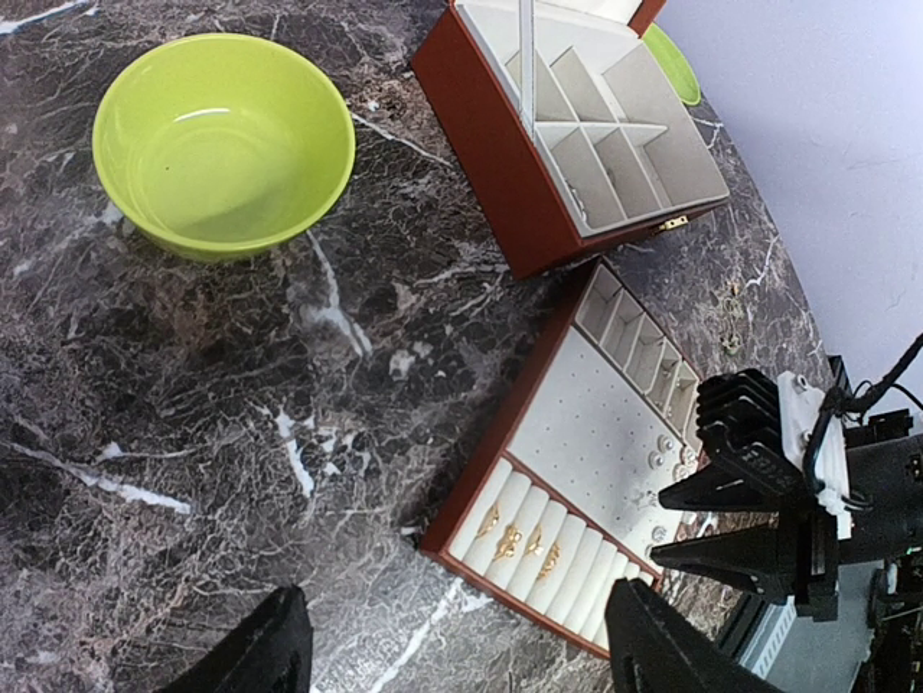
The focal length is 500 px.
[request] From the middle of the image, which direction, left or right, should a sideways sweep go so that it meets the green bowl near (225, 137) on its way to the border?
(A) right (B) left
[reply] B
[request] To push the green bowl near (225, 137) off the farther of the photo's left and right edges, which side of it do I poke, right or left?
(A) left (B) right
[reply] A
